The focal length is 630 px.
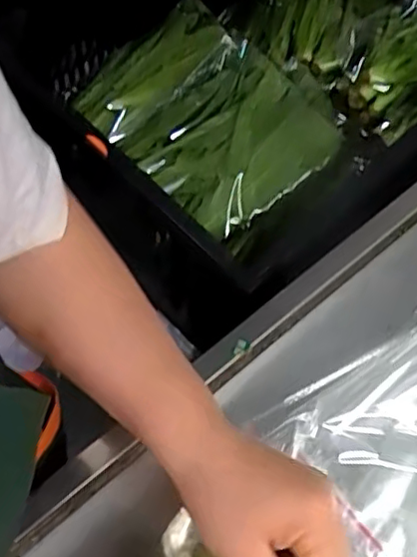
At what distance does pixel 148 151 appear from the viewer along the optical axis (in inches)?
26.78

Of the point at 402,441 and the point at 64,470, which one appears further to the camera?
the point at 64,470

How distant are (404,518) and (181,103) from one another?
466 mm

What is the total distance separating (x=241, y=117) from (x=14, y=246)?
38.2 centimetres

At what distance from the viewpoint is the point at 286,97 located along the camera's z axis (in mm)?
680

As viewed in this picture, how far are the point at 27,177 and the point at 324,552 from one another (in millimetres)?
241

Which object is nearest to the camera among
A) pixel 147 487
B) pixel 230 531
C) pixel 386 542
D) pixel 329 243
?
pixel 230 531

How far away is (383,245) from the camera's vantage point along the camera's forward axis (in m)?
0.553

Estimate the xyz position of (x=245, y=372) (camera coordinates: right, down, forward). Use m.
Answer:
(0.030, 0.074, 0.500)

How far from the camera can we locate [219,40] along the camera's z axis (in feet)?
2.362

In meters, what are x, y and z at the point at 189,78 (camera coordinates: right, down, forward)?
(-0.021, -0.214, 0.688)

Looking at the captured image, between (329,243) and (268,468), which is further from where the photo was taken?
(329,243)

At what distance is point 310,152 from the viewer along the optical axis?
26.15 inches

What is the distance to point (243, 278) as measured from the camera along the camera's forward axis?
528 mm

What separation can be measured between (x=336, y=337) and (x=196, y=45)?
0.393 metres

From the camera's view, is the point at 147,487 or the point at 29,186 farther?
the point at 147,487

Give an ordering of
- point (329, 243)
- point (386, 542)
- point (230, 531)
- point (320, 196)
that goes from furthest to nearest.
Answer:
point (320, 196) > point (329, 243) > point (386, 542) > point (230, 531)

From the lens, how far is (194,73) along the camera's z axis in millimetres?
685

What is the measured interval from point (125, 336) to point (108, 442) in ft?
0.685

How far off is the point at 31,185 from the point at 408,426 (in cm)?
31.4

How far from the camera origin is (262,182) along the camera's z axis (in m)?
0.662

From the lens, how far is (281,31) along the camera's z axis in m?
0.831

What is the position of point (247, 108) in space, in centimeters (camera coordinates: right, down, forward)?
(4.1, -17.7, 66.9)
